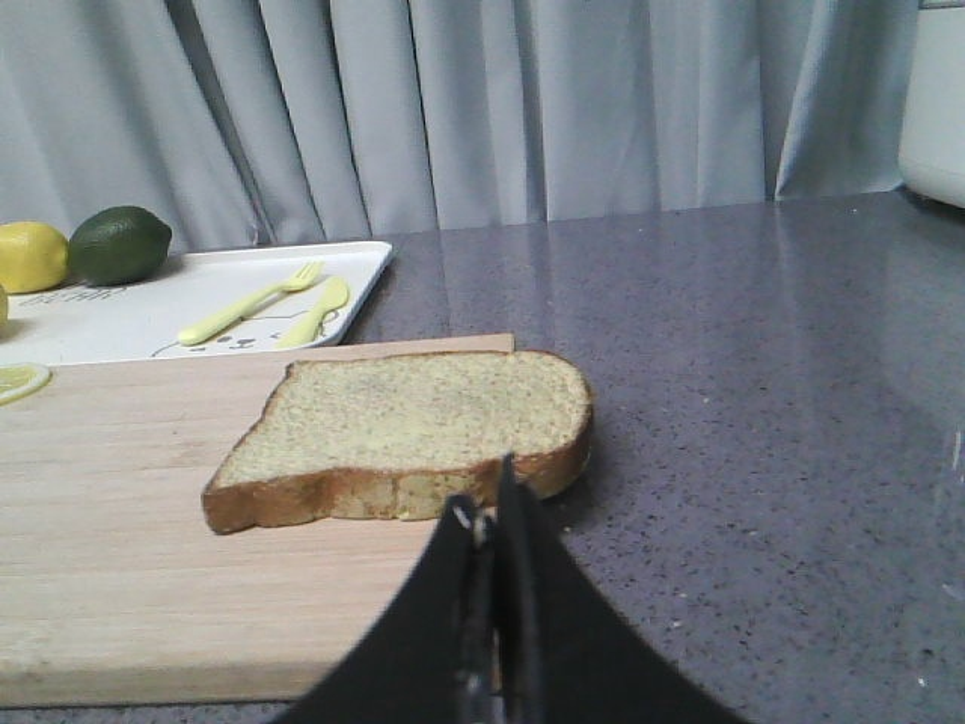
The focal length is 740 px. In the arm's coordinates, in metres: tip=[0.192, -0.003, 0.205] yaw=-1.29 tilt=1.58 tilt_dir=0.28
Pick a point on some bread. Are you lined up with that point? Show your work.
Bread: at (415, 433)
Where the gripper would land if it went straight down: below the picture
Offset right in the picture ≈ -0.037 m
Offset up in the picture ≈ 0.161 m
Picture right, in the arm's axes = (cos(yaw), sin(yaw)) = (cos(-1.29), sin(-1.29)) = (0.277, -0.961)
Picture up, in the arm's axes = (-sin(yaw), cos(yaw)) = (0.961, 0.277)
Move = offset right × picture right + offset up × picture up = -0.037 × (0.277, -0.961) + 0.161 × (0.961, 0.277) = (0.144, 0.080) m
Goal = tip + move = (0.192, -0.003) + (0.144, 0.080) = (0.336, 0.077) m
Length of the move = √(0.144² + 0.080²) = 0.165 m
Lined up (within 0.02 m)? 0.165 ≥ 0.02, so no
